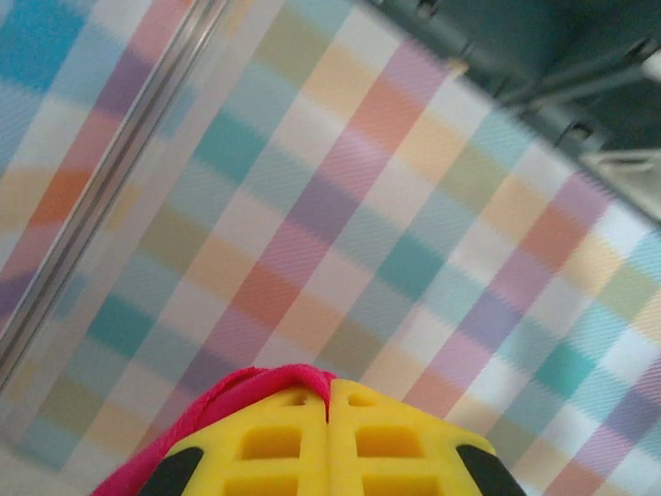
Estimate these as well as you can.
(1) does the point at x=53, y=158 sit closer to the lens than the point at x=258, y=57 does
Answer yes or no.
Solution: yes
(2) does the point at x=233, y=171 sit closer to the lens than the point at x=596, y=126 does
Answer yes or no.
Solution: yes
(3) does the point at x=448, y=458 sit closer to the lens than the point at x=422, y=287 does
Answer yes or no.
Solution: yes
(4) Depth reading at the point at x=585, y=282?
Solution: Roughly 69.0 cm from the viewpoint.
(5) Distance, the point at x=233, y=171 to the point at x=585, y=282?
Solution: The distance is about 61.8 cm.
